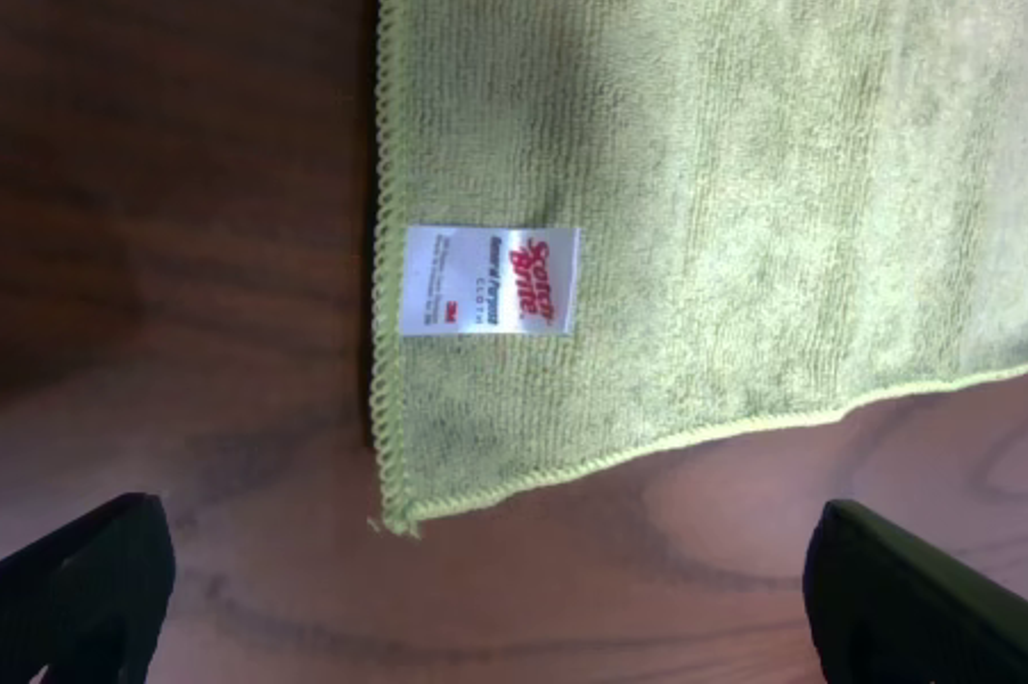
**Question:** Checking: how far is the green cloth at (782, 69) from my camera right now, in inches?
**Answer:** 7.0 in

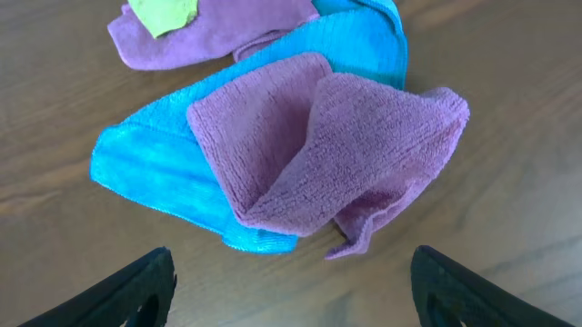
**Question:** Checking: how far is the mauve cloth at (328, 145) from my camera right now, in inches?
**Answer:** 6.9 in

